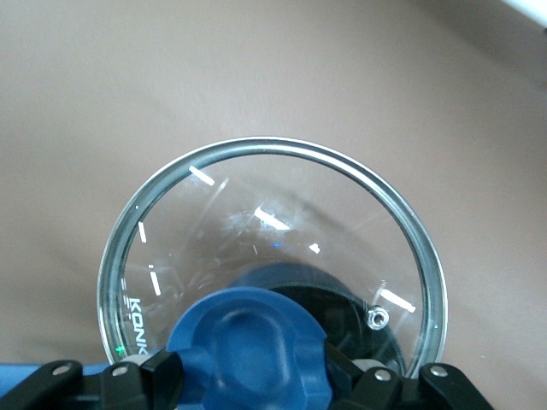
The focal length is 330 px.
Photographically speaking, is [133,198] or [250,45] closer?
[133,198]

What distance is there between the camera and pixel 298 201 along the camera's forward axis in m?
0.283

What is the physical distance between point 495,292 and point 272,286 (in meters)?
0.256

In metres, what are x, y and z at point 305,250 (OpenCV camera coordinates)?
(0.024, 0.034, 0.271)

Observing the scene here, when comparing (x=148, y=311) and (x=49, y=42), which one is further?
(x=49, y=42)

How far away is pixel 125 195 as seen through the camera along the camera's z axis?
309 mm

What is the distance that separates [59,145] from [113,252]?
0.633 ft

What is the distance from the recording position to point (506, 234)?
1.056ft

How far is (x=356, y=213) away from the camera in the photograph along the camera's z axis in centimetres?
29.2

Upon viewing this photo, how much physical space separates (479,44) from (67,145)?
394mm

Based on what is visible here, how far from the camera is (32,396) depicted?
88 mm

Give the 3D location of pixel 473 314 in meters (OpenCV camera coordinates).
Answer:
(0.197, 0.106, 0.327)

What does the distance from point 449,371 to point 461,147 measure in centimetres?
27.0

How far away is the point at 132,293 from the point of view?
0.196 metres

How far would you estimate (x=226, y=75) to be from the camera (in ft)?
0.994

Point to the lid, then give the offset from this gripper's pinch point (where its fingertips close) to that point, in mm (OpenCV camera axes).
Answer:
[273, 255], offset (8, -26, 88)

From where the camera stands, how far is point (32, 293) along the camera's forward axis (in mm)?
313

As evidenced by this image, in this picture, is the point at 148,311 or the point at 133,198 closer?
the point at 133,198
